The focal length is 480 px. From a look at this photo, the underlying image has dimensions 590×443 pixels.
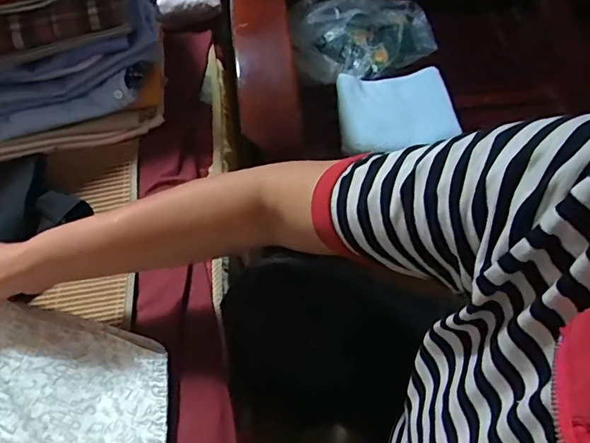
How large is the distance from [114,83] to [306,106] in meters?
0.298

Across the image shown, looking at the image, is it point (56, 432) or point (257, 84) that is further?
point (257, 84)

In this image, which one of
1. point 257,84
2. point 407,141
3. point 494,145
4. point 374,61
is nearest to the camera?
point 494,145

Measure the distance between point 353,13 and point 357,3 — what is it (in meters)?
0.021

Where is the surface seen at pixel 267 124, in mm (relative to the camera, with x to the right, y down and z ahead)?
(-33, -118, 586)

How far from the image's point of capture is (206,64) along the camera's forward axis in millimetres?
749

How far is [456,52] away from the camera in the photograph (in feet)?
3.044

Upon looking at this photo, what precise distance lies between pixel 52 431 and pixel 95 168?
358 mm

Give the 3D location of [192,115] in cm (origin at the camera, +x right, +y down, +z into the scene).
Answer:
(-14.4, -14.8, 67.1)

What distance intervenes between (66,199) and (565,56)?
0.991 m

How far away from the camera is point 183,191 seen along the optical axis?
1.380 ft

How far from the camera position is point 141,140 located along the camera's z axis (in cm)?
63.1

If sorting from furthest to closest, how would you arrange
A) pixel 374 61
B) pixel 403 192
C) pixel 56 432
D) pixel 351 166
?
pixel 374 61, pixel 56 432, pixel 351 166, pixel 403 192

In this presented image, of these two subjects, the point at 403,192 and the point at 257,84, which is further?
the point at 257,84

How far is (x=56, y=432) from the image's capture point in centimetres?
42.4

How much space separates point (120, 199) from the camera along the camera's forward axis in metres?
0.598

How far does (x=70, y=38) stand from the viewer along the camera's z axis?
0.556 metres

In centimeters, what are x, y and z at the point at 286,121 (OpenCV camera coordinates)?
(-1.0, -12.5, 59.6)

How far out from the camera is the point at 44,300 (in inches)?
20.62

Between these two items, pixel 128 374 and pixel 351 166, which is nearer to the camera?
pixel 351 166

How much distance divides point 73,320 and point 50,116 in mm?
288

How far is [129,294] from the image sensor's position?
522 millimetres

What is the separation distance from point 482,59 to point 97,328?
0.793m
